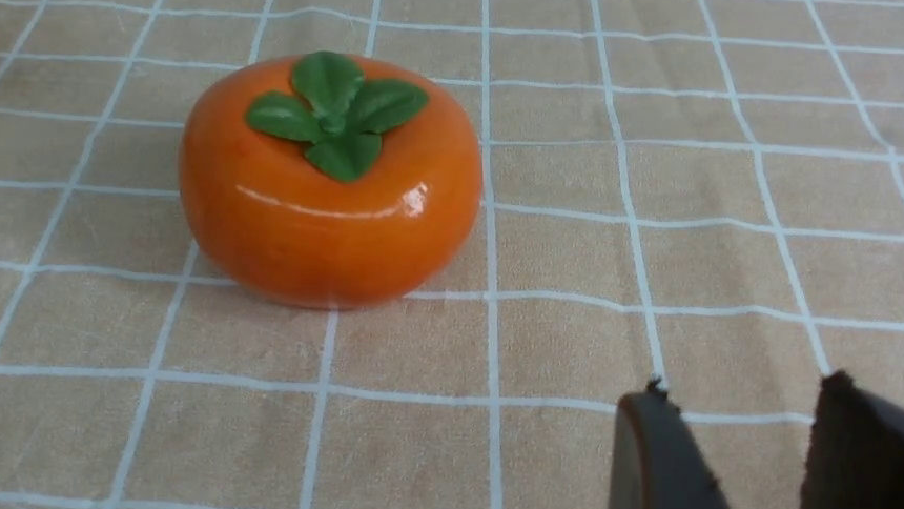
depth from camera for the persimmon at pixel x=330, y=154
Approx. 262 mm
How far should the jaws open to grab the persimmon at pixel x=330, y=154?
Approx. 87 mm
